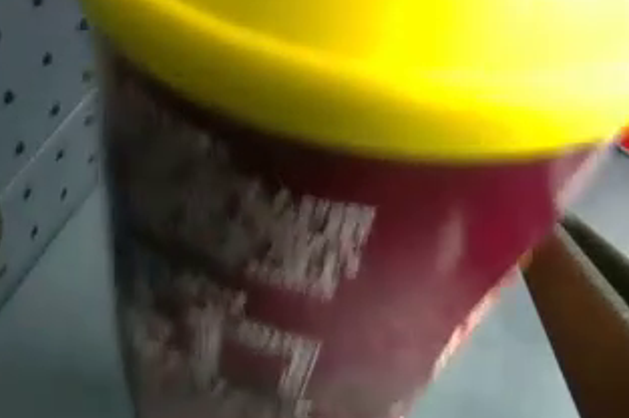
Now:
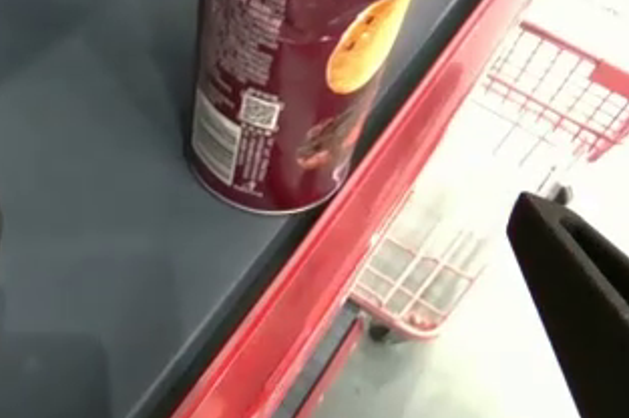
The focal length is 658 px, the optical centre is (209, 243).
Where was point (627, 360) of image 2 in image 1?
on the gripper
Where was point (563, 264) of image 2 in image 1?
on the gripper
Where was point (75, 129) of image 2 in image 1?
out of view
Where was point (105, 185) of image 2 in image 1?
out of view
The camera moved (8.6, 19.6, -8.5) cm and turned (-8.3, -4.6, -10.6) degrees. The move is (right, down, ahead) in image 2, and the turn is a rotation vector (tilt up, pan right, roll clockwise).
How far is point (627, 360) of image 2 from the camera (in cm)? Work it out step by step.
In image 1: it moves with the camera, so can't triangulate
Estimated depth ≈ 9.3 cm
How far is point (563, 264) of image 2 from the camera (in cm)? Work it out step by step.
In image 1: it moves with the camera, so can't triangulate
Estimated depth ≈ 10.9 cm
